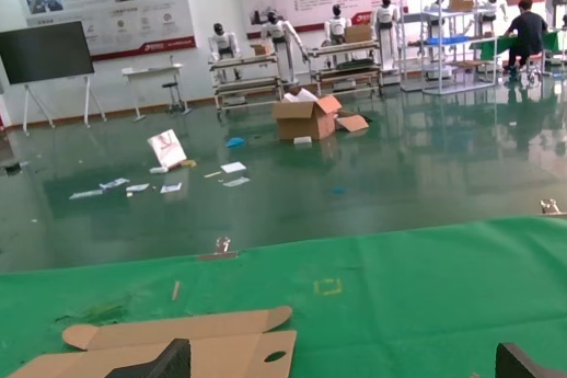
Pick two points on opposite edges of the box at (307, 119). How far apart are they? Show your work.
True size ≈ 58.8 cm
Opposite edges: (277, 123), (333, 116)
Apparent size = √((333 - 277)² + (123 - 116)²) = 56 px
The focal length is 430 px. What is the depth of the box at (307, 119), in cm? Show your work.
Distance from the camera = focal length · true size / apparent size = 430 · 58.8 / 56 = 451.5 cm
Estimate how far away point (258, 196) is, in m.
3.357
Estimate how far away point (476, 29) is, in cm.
626.5
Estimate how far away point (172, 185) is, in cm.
379.0
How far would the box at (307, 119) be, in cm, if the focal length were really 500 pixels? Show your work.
Distance from the camera = focal length · true size / apparent size = 500 · 58.8 / 56 = 525.0 cm
